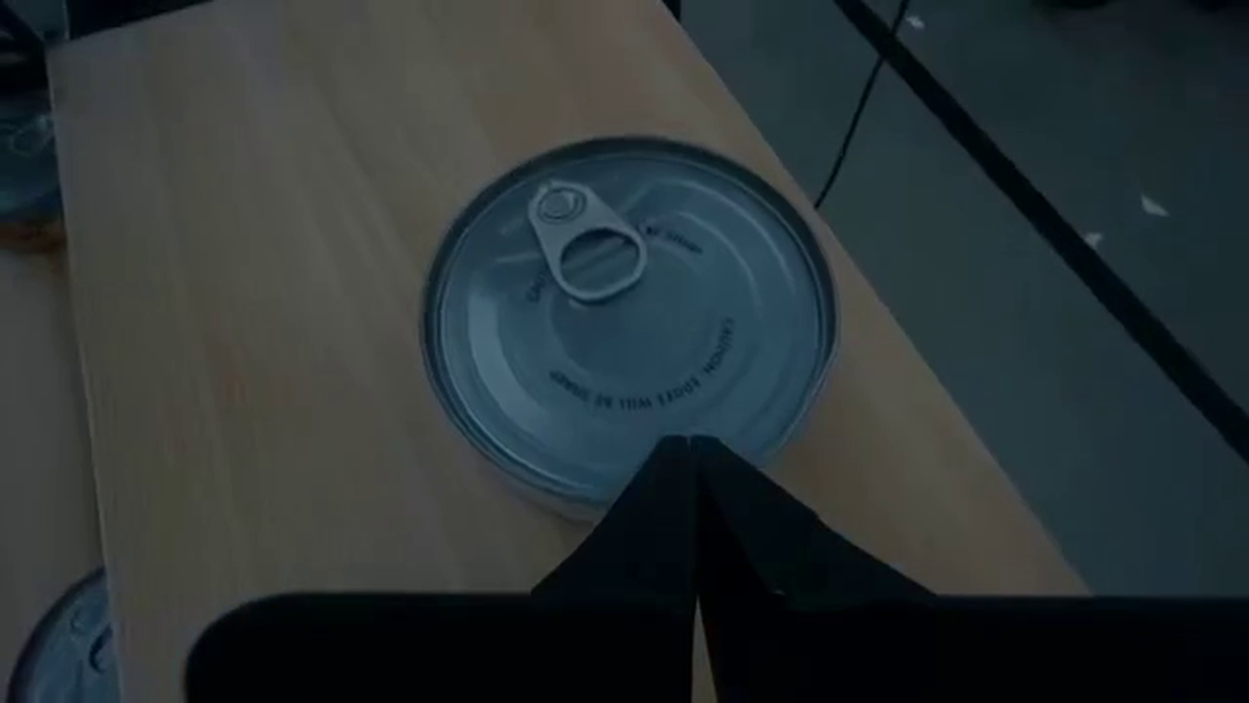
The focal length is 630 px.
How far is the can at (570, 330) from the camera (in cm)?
12.7
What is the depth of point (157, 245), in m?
0.175
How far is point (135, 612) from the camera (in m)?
0.136
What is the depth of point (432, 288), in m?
0.133
